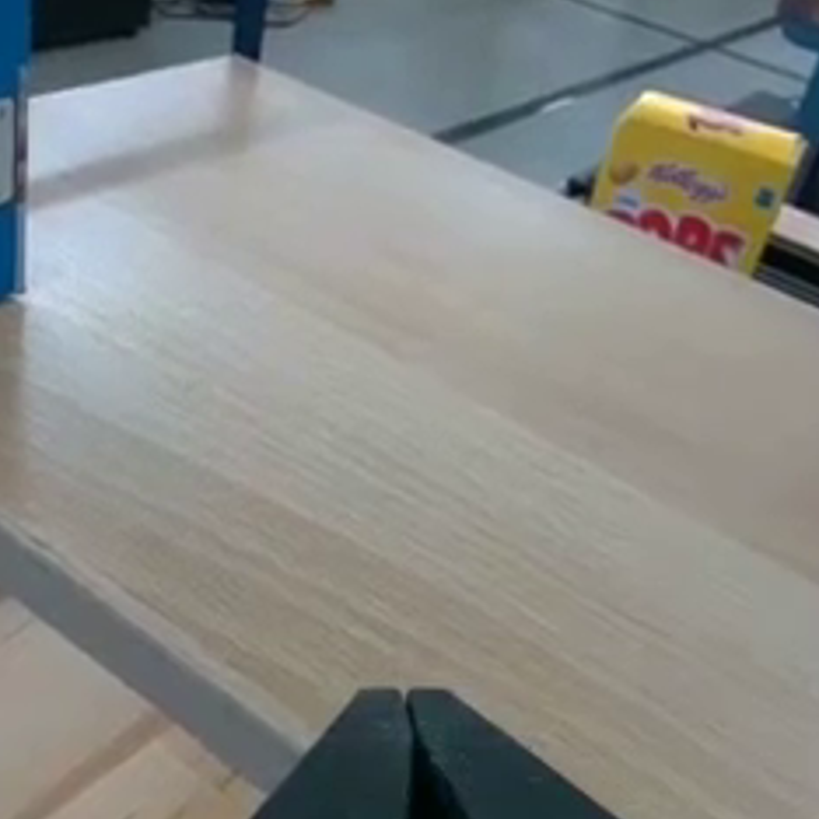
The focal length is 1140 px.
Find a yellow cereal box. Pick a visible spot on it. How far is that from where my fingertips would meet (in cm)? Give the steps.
Where the fingertips would meet: at (416, 747), depth: about 11.0 cm
Yellow cereal box: at (698, 169), depth: about 44.9 cm
Ahead = object depth - fingertip depth = 44.9 - 11.0 = 33.9 cm
Right of the fingertips: about 14.4 cm
Down from the fingertips: about -17.0 cm
Distance = sqrt(ahead^2 + right^2 + down^2) = sqrt(33.9^2 + 14.4^2 + (-17.0)^2) = 40.6 cm
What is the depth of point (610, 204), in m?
0.473
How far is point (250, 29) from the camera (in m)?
0.338
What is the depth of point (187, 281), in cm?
22.7
